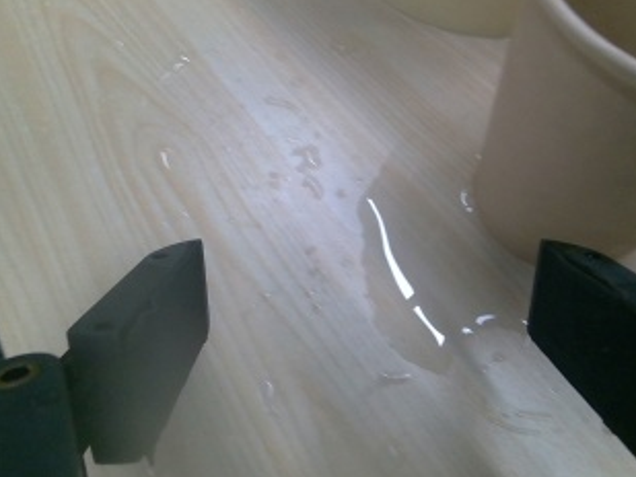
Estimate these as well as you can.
Between the spill @ 408,290 and the spot at 250,114, how much farther out is the latter in cm? Return JSON.
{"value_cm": 3.3}
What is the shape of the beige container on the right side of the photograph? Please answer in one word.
Cylindrical
Depth ordering question: the spot at 616,142 in front of the spot at 198,235 relative to the camera? Return JSON.
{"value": true}
What distance is the spot at 326,105 from the camera at in cm? Return JSON.
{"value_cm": 17.3}
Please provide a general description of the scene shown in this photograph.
The photograph shows a pale, wood-grained surface with a patch of clear liquid and scattered droplets on it. A beige, cup-like container stands at the upper right, with part of another pale object visible behind it. Two dark gripper fingers extend into view from the left and right edges.
Taking depth into account, what's the distance between the spill @ 408,290 and the spot at 626,75 in cm? Return JSON.
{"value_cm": 8.5}
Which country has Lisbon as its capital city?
Lisbon is the capital city of Portugal.
